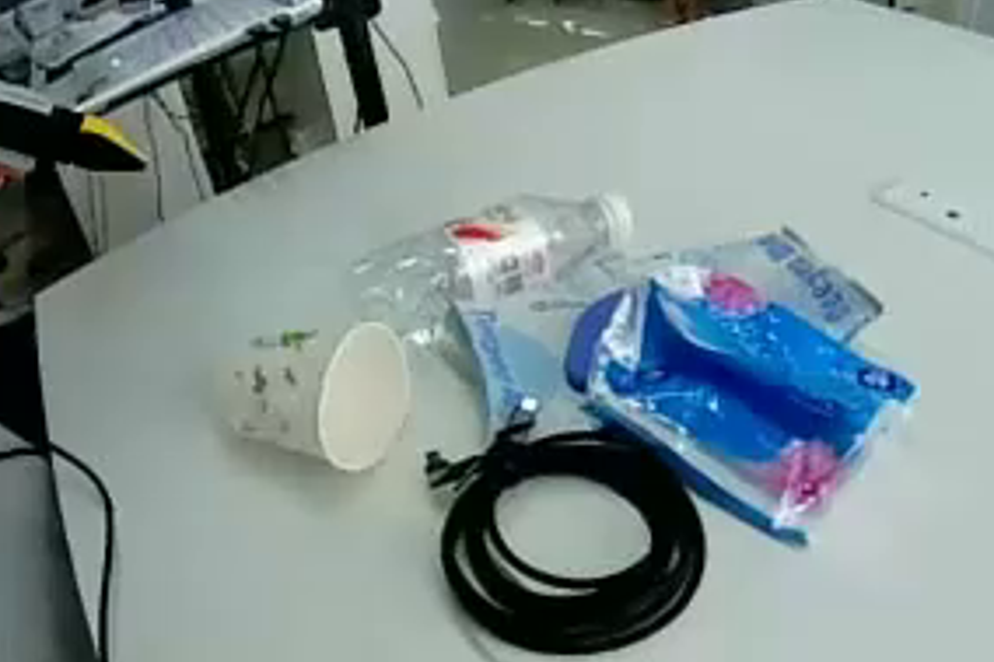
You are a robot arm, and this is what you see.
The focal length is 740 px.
In actual dimensions, is the white paper cup or the blue wipes packet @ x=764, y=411 shorter in length? the white paper cup
In relation to the white paper cup, is the blue wipes packet right or left in the image? right
